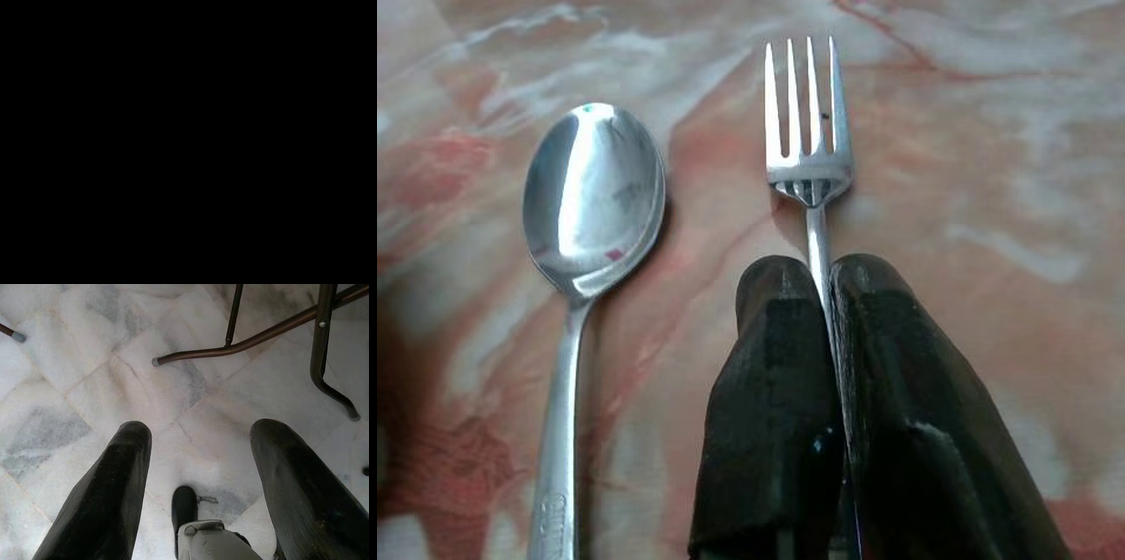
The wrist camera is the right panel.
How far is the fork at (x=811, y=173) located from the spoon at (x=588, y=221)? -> They're about 61 millimetres apart.
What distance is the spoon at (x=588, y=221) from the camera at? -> 124 millimetres.
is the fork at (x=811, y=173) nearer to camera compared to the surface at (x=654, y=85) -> Yes
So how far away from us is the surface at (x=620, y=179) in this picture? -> It's 127 millimetres away.
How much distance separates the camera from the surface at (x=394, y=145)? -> Its depth is about 182 millimetres.
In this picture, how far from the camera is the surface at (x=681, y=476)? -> I'd say 97 millimetres.
